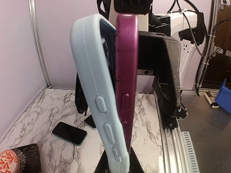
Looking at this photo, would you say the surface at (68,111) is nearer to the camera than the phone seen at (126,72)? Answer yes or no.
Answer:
No.
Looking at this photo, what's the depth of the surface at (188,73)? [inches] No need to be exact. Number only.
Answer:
25
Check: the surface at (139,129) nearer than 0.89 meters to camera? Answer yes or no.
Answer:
Yes.
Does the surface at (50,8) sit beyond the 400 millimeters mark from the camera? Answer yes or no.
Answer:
Yes.
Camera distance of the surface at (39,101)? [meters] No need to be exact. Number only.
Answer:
0.62
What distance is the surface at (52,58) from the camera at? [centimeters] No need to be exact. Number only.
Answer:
70
